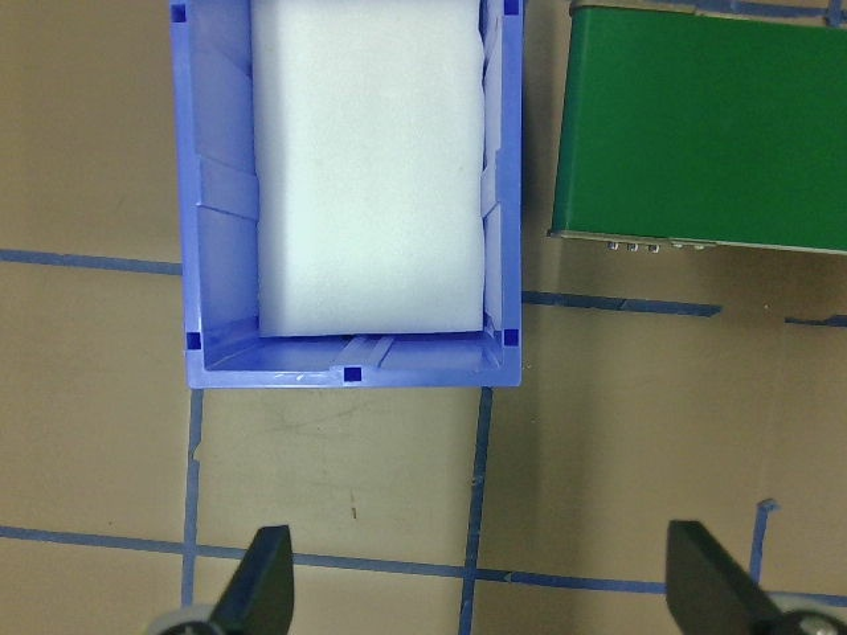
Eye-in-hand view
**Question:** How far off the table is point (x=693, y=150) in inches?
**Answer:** Its height is 2.8 inches.

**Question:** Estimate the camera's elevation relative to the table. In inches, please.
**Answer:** The camera is at 19.9 inches.

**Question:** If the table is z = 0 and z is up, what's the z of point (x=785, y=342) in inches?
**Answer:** Its height is 0.0 inches.

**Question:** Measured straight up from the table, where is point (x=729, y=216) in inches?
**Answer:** Its height is 2.8 inches.

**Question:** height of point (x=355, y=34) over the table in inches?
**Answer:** It's 1.4 inches up.

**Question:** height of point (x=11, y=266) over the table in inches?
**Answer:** Its height is 0.0 inches.

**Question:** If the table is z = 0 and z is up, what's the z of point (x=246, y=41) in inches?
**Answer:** Its height is 1.6 inches.

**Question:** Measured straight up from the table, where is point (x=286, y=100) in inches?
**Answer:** Its height is 1.5 inches.

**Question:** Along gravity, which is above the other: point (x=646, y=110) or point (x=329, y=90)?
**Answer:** Point (x=646, y=110) is higher.

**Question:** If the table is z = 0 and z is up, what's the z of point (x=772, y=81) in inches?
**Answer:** Its height is 2.7 inches.

